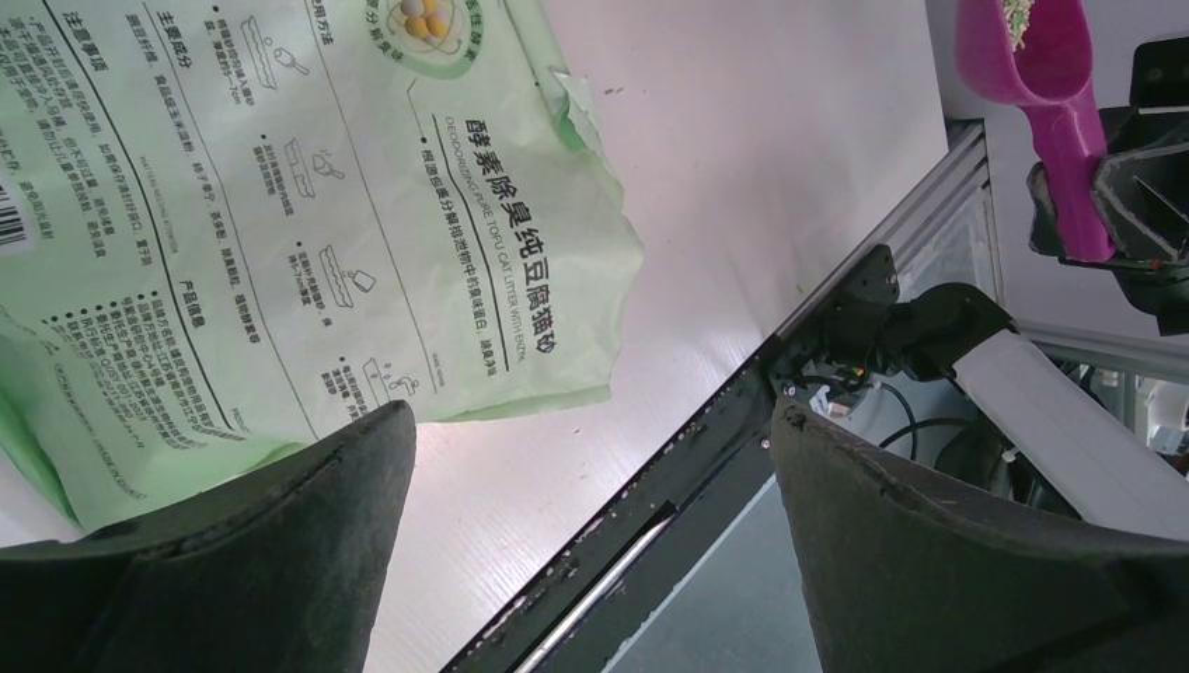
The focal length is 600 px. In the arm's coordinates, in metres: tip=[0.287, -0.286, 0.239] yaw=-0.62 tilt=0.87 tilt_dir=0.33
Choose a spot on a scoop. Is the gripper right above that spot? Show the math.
Scoop: at (1038, 77)
Spot straight below the gripper: (430, 333)
Error right in the image ≈ 0.277 m
Error up in the image ≈ 0.109 m
Image right, in the arm's axes = (cos(yaw), sin(yaw)) = (cos(-0.62), sin(-0.62)) = (0.814, -0.581)
Image up, in the arm's axes = (-sin(yaw), cos(yaw)) = (0.581, 0.814)
Move = error right × image right + error up × image up = 0.277 × (0.814, -0.581) + 0.109 × (0.581, 0.814) = (0.289, -0.072) m
Goal = tip + move = (0.287, -0.286) + (0.289, -0.072) = (0.576, -0.358) m
Distance to move = √(0.289² + (-0.072)²) = 0.298 m
Lined up (within 0.02 m)? 0.298 ≥ 0.02, so no
